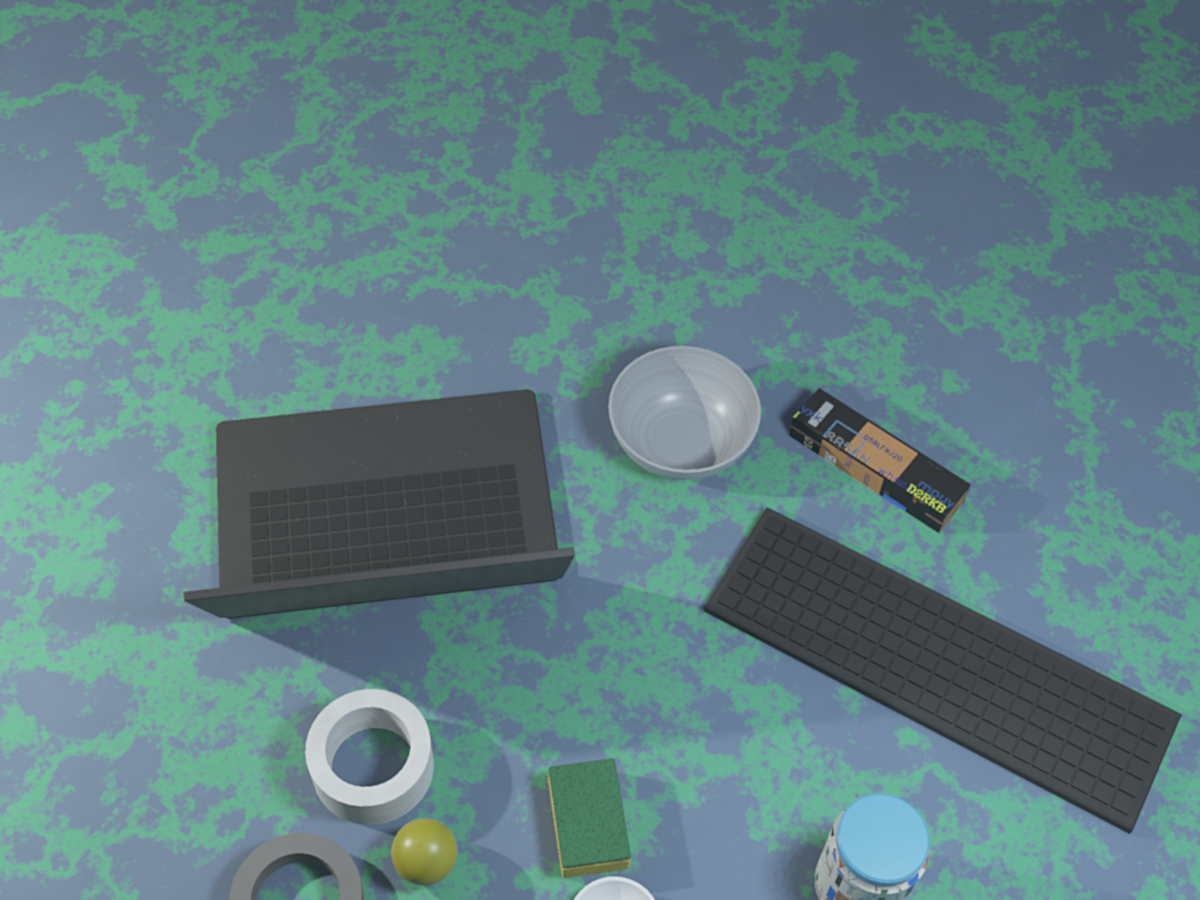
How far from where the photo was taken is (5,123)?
192.0cm

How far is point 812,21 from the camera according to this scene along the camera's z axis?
2.038 metres

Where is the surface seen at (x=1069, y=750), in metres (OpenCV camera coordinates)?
(0.428, 0.274, 1.514)

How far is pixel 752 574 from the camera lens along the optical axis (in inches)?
63.18

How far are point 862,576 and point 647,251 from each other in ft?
1.510

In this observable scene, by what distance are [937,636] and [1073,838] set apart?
0.718ft

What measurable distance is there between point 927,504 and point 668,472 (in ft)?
0.842

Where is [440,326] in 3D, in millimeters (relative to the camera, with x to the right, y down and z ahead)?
(-171, -132, 1777)

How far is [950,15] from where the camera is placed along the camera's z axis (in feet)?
6.722

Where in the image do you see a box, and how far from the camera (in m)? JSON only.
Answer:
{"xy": [879, 460], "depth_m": 1.653}

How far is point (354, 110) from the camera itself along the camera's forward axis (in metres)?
1.943

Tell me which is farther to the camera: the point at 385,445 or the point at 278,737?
the point at 385,445

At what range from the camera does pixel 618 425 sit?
1673 millimetres

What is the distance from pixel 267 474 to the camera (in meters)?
1.660

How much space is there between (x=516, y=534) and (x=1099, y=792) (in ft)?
1.944

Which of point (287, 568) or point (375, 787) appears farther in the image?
point (287, 568)

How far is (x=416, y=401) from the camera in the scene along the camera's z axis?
5.612ft
